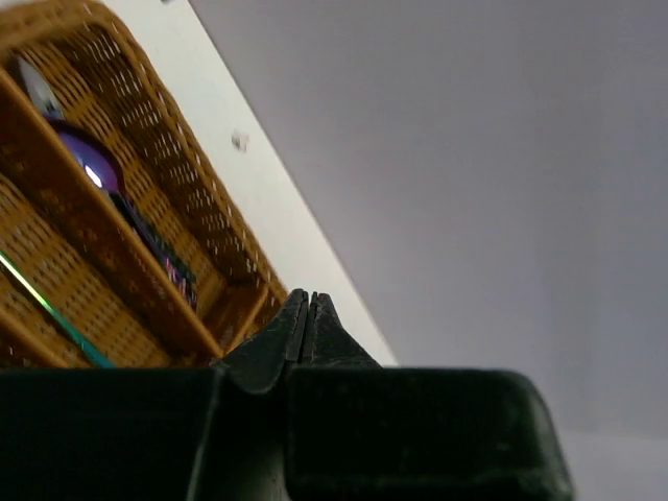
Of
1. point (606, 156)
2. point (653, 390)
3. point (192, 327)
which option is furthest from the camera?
point (653, 390)

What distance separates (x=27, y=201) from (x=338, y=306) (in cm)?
47.5

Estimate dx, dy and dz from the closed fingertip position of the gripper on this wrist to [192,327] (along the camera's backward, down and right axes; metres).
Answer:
(-0.178, 0.042, -0.102)

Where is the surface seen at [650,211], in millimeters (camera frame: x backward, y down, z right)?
(-471, -50, 378)

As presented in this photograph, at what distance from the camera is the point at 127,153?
0.338 metres

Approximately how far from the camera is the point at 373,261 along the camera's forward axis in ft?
2.197

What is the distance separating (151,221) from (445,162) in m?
0.338

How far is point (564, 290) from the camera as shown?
60.5cm

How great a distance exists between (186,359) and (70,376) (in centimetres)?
34.8

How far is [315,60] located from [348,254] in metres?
0.315

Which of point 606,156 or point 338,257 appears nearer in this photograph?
point 606,156

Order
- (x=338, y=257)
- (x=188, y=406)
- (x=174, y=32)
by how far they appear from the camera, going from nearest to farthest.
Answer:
(x=188, y=406) < (x=174, y=32) < (x=338, y=257)

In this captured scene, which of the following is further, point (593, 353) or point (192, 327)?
point (593, 353)

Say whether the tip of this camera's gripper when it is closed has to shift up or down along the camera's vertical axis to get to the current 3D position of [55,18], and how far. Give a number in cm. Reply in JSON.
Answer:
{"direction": "up", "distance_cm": 15.8}

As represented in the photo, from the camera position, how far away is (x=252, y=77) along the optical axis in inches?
18.81

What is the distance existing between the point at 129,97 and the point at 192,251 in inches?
5.72

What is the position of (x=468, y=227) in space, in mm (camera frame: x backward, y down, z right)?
(-562, -38, 195)

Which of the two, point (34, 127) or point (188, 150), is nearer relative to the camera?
point (34, 127)

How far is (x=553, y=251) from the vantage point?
1.820ft

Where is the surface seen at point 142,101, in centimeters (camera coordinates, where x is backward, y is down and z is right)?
(-31.2, -11.7, -14.1)

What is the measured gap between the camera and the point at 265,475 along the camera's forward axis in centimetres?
6.8

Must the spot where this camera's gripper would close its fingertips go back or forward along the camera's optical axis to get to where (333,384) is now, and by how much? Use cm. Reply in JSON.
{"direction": "back", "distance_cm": 11.6}

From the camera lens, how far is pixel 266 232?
0.514 meters

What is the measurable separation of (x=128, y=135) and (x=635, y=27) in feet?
1.436

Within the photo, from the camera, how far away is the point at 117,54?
0.950 ft

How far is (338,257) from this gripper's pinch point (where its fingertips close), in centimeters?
53.5

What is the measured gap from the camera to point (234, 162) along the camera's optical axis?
0.470 meters
